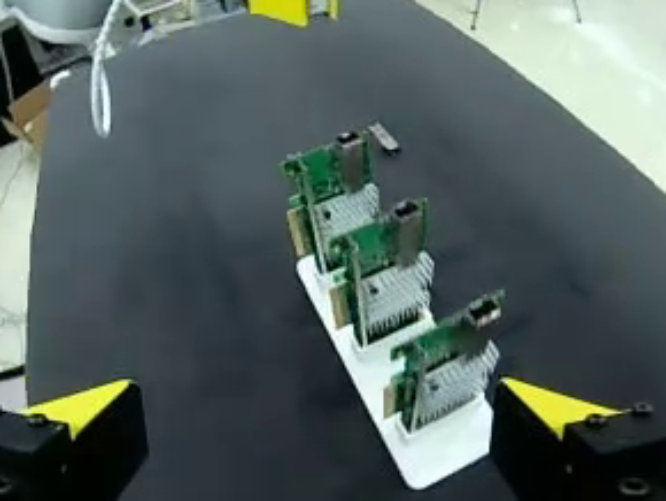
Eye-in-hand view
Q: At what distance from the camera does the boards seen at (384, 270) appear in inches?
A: Roughly 11.9 inches
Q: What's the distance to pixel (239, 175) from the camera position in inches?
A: Roughly 21.1 inches
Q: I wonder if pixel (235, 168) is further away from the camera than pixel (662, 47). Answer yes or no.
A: No
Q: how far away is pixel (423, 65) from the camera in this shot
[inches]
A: Roughly 25.3 inches
